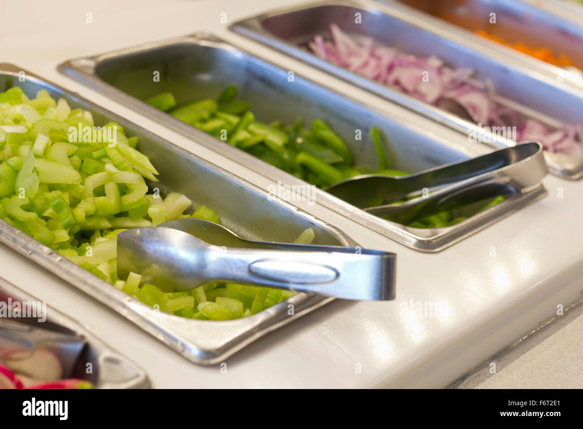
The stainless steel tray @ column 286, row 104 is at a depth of 25.2 inches.
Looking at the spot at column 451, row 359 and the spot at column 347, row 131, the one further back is the spot at column 347, row 131.
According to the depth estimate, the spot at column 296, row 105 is 25.0 inches from the camera.
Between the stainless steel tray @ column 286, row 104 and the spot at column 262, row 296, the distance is 9.7 inches.
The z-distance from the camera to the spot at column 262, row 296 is 16.5 inches.
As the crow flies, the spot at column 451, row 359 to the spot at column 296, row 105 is 10.5 inches.
